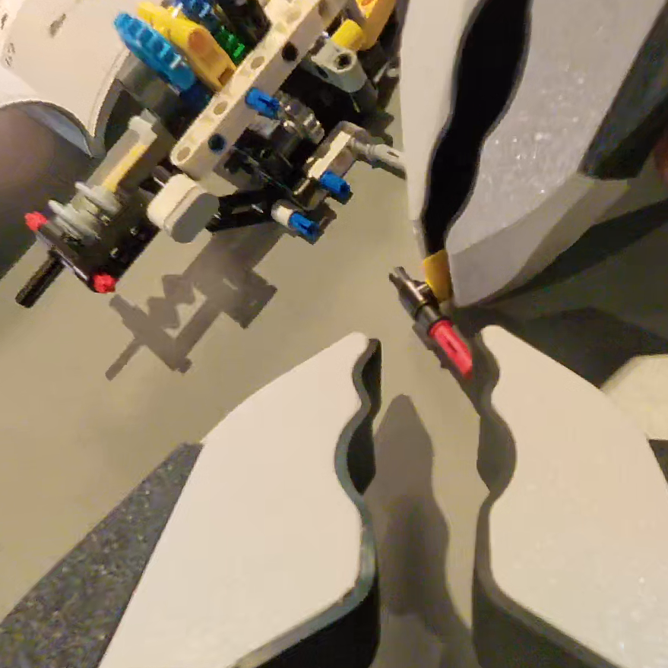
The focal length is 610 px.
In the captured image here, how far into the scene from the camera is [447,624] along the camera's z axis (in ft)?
0.440

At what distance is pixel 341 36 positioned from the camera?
0.596 feet

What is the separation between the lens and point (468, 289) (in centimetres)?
14.4

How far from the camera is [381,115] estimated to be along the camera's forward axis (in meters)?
0.205

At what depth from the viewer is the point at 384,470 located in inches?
6.16

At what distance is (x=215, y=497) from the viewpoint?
0.086 metres
